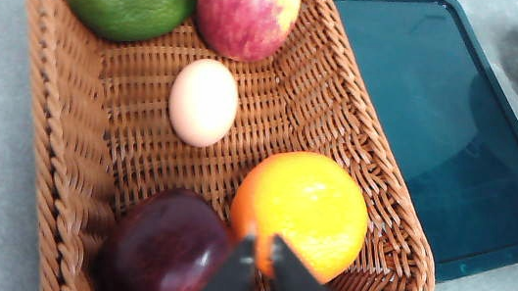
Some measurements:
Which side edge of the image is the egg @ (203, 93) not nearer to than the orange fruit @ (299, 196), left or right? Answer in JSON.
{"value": "right"}
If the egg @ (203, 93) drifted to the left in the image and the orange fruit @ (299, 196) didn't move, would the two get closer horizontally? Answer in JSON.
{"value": "no"}
